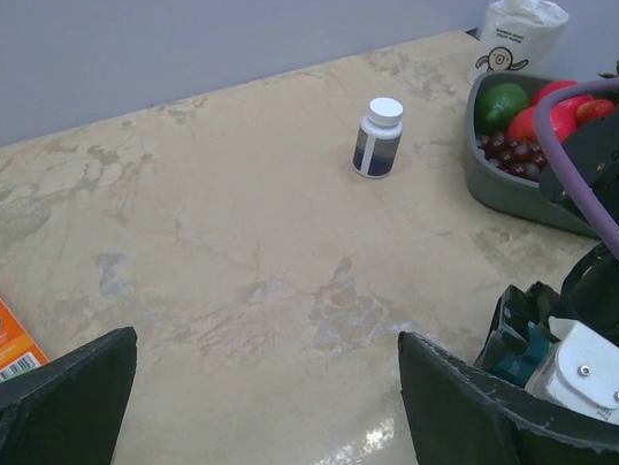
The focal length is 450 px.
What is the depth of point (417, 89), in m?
0.706
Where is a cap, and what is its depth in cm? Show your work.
Pixel: (387, 109)
Edges: (370, 107), (402, 116)
Size in pixels = sqrt((402 - 370)^2 + (116 - 107)^2) = 33 px
True size: about 3.7 cm
Distance = focal length * true size / size in pixels = 450 * 3.7 / 33 = 50.5 cm
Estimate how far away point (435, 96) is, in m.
0.696
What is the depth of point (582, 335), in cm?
24.0
